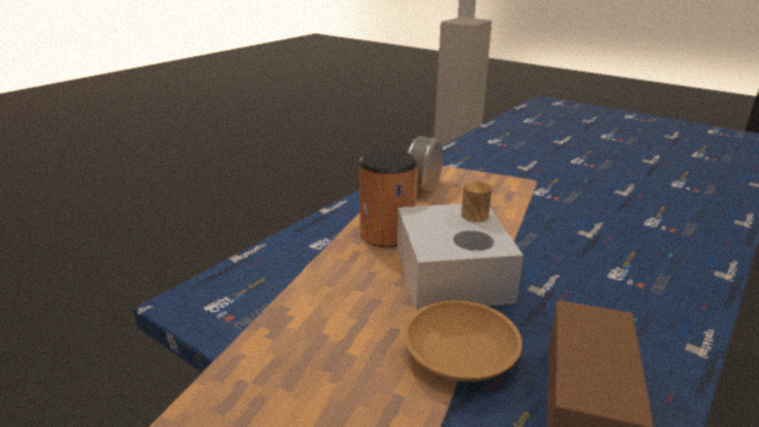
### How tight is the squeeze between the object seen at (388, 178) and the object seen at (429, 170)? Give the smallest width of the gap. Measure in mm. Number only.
76

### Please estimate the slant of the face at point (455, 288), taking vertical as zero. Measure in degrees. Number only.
0

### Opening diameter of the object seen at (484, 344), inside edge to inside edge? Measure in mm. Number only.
103

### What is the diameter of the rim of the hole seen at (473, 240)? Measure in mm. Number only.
45

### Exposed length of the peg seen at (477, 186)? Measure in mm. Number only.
38

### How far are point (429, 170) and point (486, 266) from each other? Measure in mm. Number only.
276

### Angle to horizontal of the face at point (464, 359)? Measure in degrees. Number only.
0

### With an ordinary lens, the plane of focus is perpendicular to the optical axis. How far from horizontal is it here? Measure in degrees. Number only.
63

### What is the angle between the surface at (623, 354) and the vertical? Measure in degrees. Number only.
90

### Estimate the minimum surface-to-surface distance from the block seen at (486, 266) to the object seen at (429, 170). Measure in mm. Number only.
135

